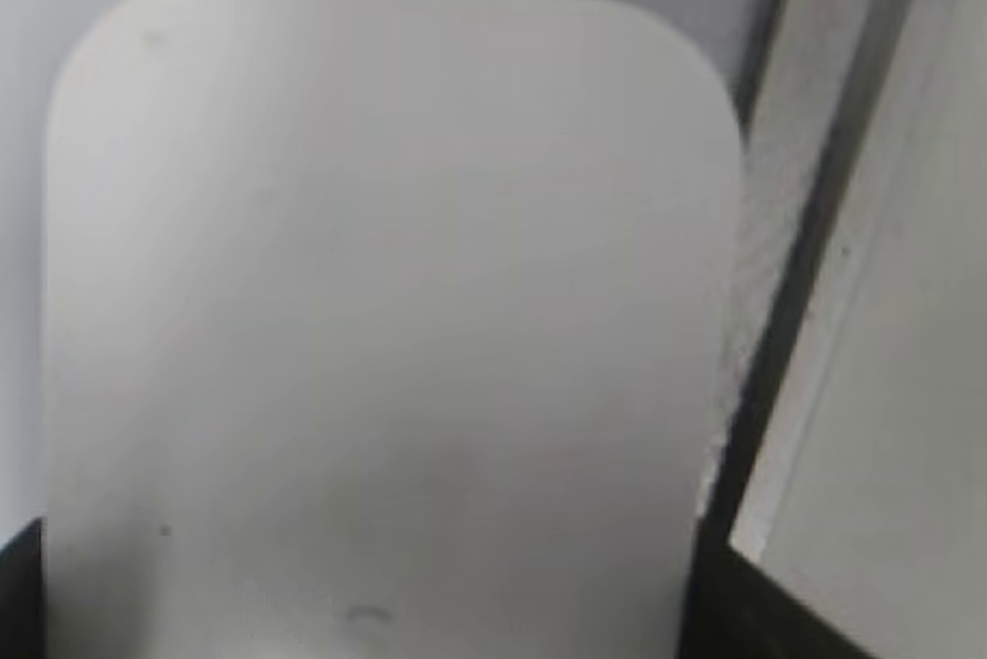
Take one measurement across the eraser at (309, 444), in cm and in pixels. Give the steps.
True span ~ 5.9 cm
Endpoints: (50, 444), (705, 444)
Span in pixels = 705 - 50 = 655 px
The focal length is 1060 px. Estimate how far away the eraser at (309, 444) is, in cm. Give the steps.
Depth = focal length * true span / span in pixels = 1060 * 5.9 / 655 = 9.5 cm
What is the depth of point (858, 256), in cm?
12.7
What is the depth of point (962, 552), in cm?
14.2
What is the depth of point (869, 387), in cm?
13.5
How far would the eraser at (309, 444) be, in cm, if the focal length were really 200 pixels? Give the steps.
Depth = focal length * true span / span in pixels = 200 * 5.9 / 655 = 1.8 cm
